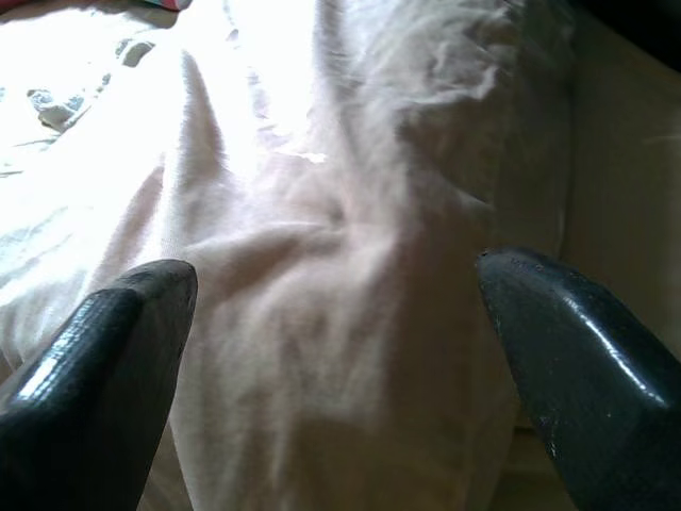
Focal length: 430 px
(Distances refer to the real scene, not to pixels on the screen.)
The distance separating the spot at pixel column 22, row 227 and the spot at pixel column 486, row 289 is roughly 25.8 cm.
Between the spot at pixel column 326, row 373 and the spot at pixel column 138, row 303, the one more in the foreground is the spot at pixel column 138, row 303.
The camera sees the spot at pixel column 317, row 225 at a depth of 14.5 cm.
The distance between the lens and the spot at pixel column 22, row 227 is 24.0 cm.
